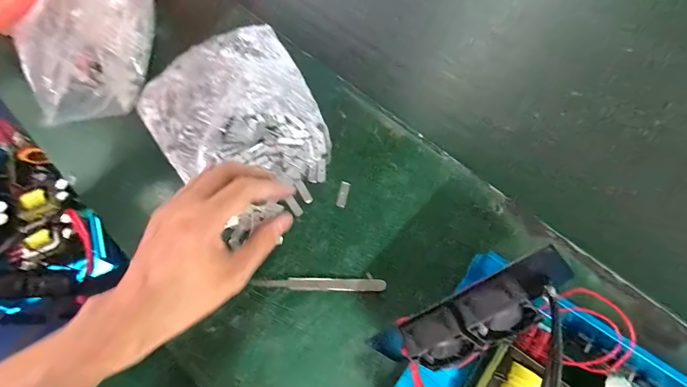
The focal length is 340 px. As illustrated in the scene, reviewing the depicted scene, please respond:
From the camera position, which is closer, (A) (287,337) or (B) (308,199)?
(A) (287,337)

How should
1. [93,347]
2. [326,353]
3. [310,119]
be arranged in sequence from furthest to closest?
[310,119], [326,353], [93,347]

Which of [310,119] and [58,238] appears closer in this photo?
[310,119]

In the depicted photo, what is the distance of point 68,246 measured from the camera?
1.535 feet

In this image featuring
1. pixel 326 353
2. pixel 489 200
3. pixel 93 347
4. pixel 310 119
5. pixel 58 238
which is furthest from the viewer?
pixel 58 238

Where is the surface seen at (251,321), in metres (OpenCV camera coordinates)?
(-0.081, 0.113, 0.303)

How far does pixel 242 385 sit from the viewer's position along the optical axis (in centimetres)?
28.7

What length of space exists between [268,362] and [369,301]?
10.0 centimetres

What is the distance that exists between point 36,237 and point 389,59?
3.741ft

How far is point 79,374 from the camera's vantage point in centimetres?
22.2

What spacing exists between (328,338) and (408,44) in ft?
3.882

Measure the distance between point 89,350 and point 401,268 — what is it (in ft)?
0.778

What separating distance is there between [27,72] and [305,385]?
393mm

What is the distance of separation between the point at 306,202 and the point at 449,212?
0.138 m

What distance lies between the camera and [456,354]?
9.18 inches

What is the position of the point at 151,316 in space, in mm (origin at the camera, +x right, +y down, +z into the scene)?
(-126, 81, 225)

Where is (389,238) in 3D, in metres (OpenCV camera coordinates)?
(0.043, 0.042, 0.321)

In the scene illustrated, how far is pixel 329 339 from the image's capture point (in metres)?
0.294

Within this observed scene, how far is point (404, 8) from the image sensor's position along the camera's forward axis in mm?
1246

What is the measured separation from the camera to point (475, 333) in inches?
8.33

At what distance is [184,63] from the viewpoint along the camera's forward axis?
1.165ft

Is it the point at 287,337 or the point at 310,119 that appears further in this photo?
the point at 310,119

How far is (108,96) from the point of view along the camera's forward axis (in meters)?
0.345
